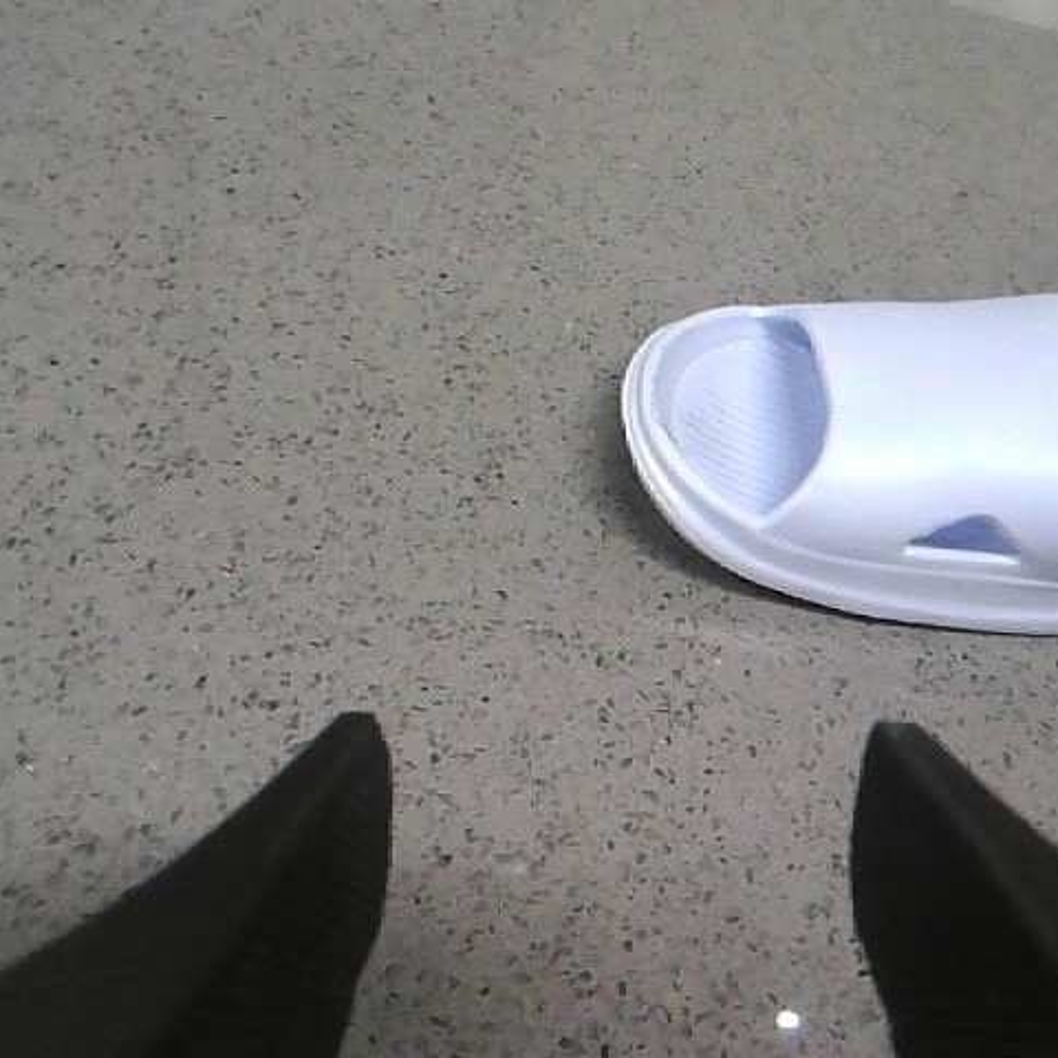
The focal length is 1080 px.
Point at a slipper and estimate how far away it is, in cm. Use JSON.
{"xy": [929, 463], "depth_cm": 26.9}
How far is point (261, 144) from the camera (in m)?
0.339
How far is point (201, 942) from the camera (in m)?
0.071
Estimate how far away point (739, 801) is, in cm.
25.0
